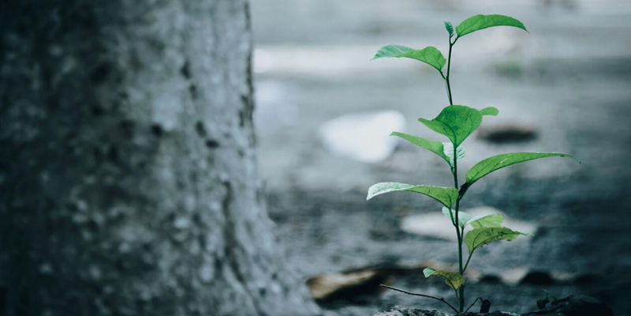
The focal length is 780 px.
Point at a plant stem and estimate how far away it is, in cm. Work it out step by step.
Location: (448, 72)
Edge pixels: (449, 36), (453, 149)
Apparent size = sqrt((453 - 449)**2 + (149 - 36)**2) = 113 px
Real size ~ 5.7 cm
Depth = focal length * real size / apparent size = 780 * 5.7 / 113 = 39.3 cm
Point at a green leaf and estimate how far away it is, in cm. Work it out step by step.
Location: (506, 162)
Edge pixels: (467, 172), (573, 156)
Apparent size = sqrt((573 - 467)**2 + (172 - 156)**2) = 107 px
Real size ~ 5.5 cm
Depth = focal length * real size / apparent size = 780 * 5.5 / 107 = 40.1 cm
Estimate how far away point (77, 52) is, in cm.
35.5
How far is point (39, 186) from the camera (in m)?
0.354
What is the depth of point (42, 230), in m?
0.354
